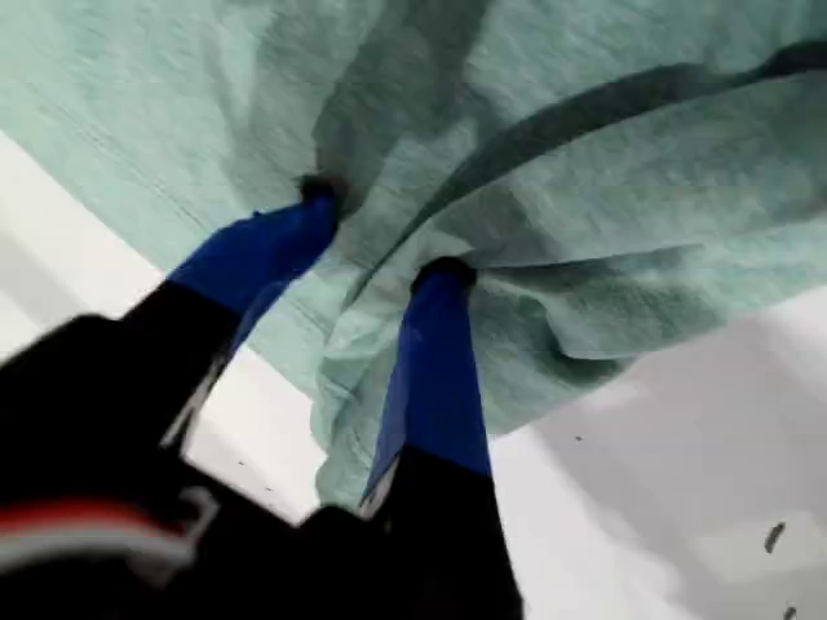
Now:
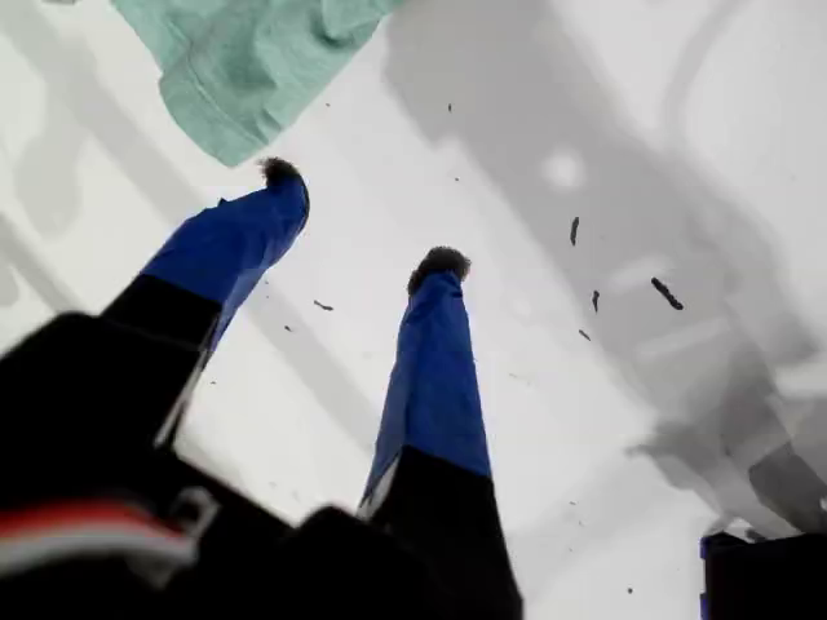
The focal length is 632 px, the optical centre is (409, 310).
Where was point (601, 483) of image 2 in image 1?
out of view
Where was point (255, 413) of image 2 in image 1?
out of view
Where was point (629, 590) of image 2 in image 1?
out of view
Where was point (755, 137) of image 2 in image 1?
out of view
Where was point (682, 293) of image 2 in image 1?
out of view
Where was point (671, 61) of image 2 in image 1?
out of view
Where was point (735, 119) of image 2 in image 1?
out of view
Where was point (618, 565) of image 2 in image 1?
out of view
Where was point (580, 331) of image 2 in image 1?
out of view
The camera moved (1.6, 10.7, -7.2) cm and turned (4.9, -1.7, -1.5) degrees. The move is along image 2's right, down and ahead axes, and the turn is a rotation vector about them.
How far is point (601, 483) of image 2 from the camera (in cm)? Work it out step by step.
In image 1: out of view, so can't triangulate
Depth ≈ 26.1 cm
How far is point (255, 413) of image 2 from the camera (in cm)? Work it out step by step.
In image 1: out of view, so can't triangulate
Depth ≈ 33.9 cm
